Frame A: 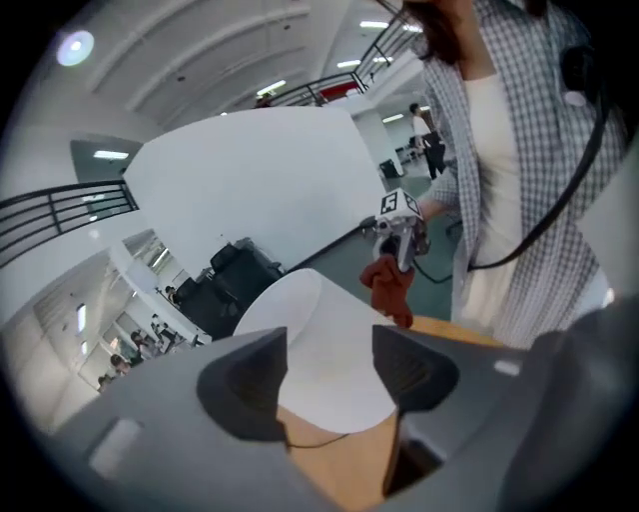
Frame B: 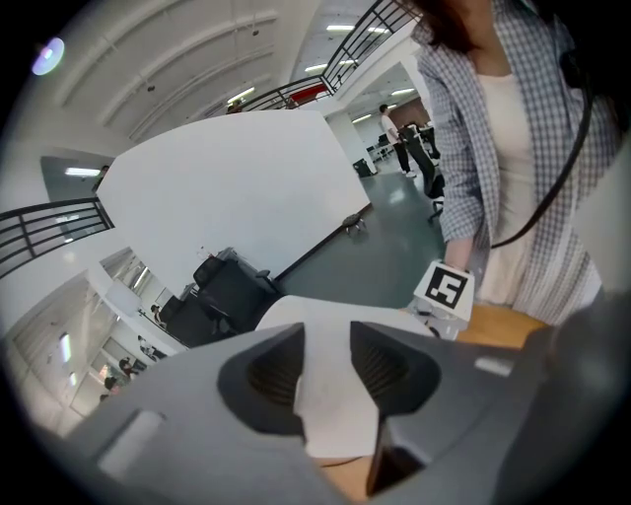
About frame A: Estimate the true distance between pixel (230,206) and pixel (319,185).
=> 4.4 ft
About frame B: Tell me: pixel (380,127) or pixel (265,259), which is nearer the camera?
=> Pixel (265,259)
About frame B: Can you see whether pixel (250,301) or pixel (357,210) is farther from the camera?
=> Pixel (357,210)
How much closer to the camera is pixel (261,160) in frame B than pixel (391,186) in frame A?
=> 5.2 ft
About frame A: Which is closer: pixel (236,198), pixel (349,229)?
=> Pixel (236,198)
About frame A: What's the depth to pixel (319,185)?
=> 6.9 ft
